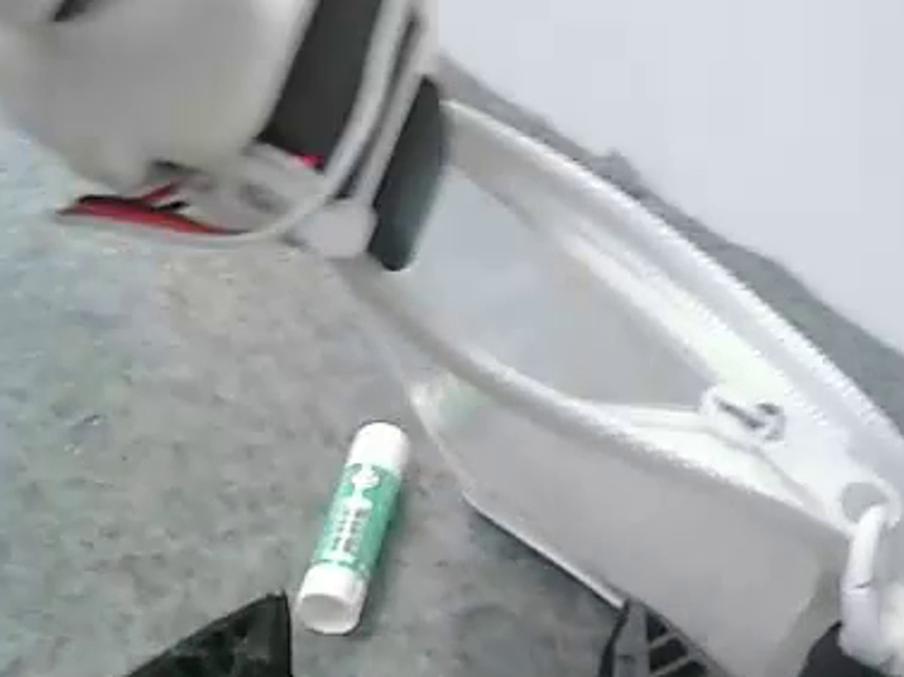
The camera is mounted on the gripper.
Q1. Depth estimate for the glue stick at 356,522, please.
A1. 14.4 inches

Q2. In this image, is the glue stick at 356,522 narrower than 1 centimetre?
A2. no

